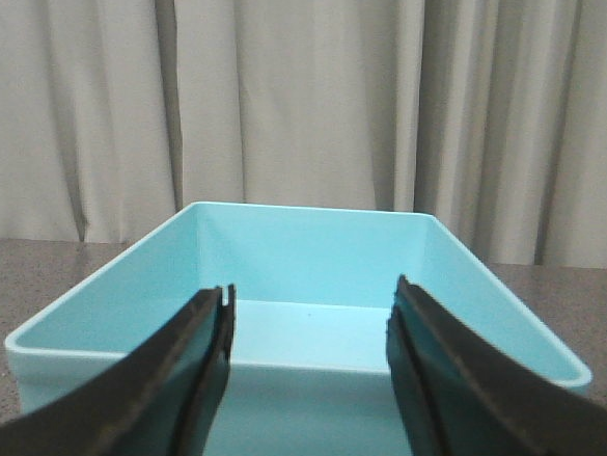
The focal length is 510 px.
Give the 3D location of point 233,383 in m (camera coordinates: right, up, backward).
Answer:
(-0.027, -0.061, -0.204)

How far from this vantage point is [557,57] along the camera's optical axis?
25.91 inches

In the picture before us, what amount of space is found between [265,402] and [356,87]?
0.516 meters

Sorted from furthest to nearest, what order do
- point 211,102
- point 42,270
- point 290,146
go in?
point 290,146
point 211,102
point 42,270

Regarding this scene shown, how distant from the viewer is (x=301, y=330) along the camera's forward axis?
46.2 centimetres

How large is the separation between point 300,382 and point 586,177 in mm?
634

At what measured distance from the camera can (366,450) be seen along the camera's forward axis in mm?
212

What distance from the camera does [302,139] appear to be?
680 mm

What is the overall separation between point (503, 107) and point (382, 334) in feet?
1.315

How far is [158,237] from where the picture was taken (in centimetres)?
39.1

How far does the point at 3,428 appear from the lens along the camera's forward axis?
64 millimetres

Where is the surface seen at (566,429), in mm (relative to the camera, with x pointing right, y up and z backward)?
(32, -24, -64)

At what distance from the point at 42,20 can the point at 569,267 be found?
0.765 metres

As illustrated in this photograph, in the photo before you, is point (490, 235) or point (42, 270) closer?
point (42, 270)

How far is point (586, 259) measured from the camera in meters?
0.713

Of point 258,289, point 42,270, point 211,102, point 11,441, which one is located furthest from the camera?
point 211,102

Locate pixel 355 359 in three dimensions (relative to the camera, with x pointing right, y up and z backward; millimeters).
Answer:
(42, -105, -415)

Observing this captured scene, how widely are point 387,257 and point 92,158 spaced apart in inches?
16.87

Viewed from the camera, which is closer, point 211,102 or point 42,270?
point 42,270

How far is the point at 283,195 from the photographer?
27.79 inches

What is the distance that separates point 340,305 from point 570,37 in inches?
18.87

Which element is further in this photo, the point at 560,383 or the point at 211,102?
the point at 211,102

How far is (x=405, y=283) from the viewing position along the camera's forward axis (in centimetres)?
11.4
